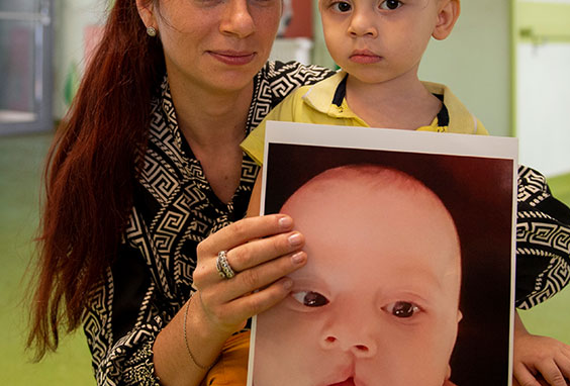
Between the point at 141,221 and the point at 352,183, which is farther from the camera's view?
the point at 141,221

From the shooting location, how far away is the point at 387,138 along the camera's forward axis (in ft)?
3.09

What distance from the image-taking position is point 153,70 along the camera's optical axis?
1356mm

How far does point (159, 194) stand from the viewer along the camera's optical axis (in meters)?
1.31

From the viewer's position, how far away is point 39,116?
8.46 metres

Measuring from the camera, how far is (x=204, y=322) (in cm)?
106

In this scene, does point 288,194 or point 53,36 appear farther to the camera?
point 53,36

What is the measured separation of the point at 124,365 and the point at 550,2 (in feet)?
13.6

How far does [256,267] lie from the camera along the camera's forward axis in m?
0.95

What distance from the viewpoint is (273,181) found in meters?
0.96

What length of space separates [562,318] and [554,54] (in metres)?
2.60

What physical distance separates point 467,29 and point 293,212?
393 cm

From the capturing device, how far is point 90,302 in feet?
4.39

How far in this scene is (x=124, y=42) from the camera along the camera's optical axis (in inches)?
52.6

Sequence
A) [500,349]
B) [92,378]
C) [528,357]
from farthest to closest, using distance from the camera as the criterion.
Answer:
[92,378] → [528,357] → [500,349]

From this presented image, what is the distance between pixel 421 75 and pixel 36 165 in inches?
113

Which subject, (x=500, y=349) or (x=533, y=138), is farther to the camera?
(x=533, y=138)

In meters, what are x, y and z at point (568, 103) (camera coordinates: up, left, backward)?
(0.53, -1.70, -5.04)

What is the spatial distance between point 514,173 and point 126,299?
660 millimetres

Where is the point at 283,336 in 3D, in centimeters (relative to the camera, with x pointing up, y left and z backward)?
(-17, 0, -98)

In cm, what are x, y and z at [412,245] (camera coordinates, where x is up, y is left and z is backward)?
(-6, -15, -97)

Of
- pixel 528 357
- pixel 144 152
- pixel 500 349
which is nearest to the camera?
pixel 500 349

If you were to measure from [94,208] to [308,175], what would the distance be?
441mm
